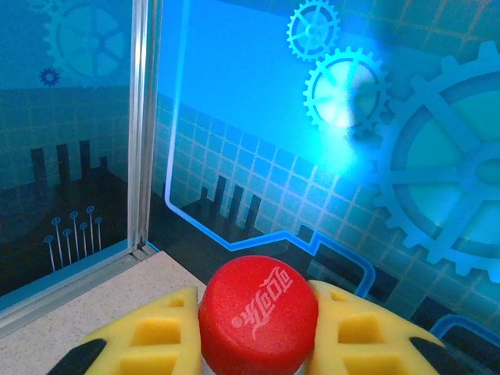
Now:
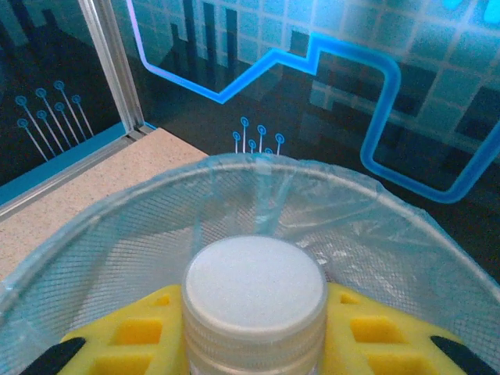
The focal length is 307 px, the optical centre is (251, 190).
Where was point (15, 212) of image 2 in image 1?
[17, 326]
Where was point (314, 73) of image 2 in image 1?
[313, 254]
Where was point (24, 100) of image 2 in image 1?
[58, 221]
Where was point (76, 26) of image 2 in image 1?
[120, 167]
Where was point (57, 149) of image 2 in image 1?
[66, 261]
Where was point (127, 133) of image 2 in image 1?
[131, 251]
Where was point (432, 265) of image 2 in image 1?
out of view
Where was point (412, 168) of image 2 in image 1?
hidden
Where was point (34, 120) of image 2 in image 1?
[59, 237]
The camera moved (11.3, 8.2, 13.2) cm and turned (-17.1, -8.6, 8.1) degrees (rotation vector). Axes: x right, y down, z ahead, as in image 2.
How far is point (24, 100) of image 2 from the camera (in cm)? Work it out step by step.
Match in image 1: (58, 221)
Lens distortion: small
Without the rotation = (58, 221) rotated by (17.1, 8.6, -8.1) degrees = (116, 152)
Disparity in x = 116 - 24 = 92 px
Pixels from centre = 116 - 251 = -135 px
Depth = (focal length * move right - pixels from centre * move ahead) / disparity = (307 * 11.3 - (-135) * 13.2) / 92 = (3469.1 - (-1782)) / 92 = 5251.1 / 92 = 57.1 cm
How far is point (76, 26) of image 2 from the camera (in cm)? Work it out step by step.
Match in image 1: (120, 167)
Lens distortion: small
Without the rotation = (120, 167) rotated by (17.1, 8.6, -8.1) degrees = (157, 90)
Disparity in x = 157 - 76 = 81 px
Pixels from centre = 157 - 251 = -94 px
Depth = (focal length * move right - pixels from centre * move ahead) / disparity = (307 * 11.3 - (-94) * 13.2) / 81 = (3469.1 - (-1240.8)) / 81 = 4709.9 / 81 = 58.1 cm
